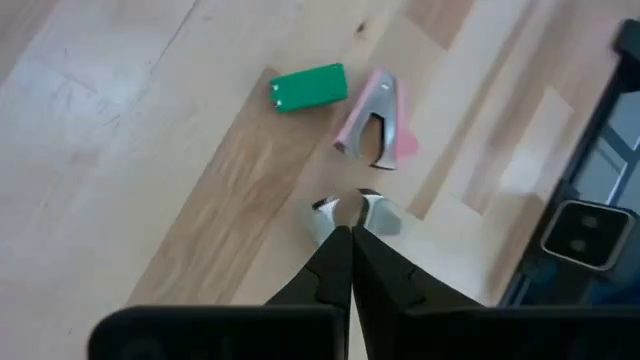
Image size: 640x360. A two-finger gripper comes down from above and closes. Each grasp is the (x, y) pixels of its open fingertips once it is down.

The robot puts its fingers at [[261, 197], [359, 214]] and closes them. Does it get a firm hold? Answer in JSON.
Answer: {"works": false, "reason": "blocked"}

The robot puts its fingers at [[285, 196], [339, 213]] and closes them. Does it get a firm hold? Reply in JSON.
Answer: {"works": true}

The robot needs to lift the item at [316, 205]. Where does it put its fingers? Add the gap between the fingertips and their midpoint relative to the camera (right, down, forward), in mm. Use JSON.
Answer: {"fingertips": [[283, 201], [338, 217]], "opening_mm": 34, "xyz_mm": [-6, 15, 181]}

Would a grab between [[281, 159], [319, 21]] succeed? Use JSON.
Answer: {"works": true}

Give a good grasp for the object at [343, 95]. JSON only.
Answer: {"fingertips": [[292, 53], [309, 129]]}

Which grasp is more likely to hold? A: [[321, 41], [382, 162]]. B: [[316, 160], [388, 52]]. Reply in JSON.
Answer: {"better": "B", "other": "finger_hits_object"}

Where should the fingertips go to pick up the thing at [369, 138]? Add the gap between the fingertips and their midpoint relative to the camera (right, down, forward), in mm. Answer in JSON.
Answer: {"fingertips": [[357, 56], [405, 165]], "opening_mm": 69, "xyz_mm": [35, -40, 187]}

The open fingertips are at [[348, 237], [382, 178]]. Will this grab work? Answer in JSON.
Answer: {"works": true}

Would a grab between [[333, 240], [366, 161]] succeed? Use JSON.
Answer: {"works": false, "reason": "blocked"}

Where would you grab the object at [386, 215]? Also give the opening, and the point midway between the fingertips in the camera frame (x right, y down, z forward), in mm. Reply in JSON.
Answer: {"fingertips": [[336, 206], [397, 212]], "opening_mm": 41, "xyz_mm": [27, 16, 192]}

